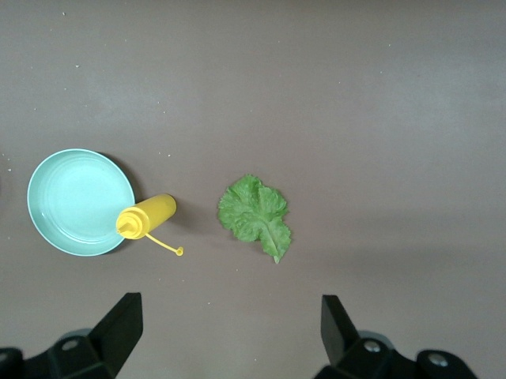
### If the yellow squeeze bottle seen at (139, 219) were pushed directly away from the leaf seen at (251, 208), would it move to the right or left in the image? Return JSON.
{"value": "left"}

### To slide the leaf seen at (251, 208) away from the yellow squeeze bottle seen at (139, 219), which way should I push it, right or left, from the camera's view? Return JSON.
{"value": "right"}

### If this image were projected onto a see-through screen, is the mint-green plate seen at (80, 191) on the right or left for viewers behind the screen? Return JSON.
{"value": "right"}

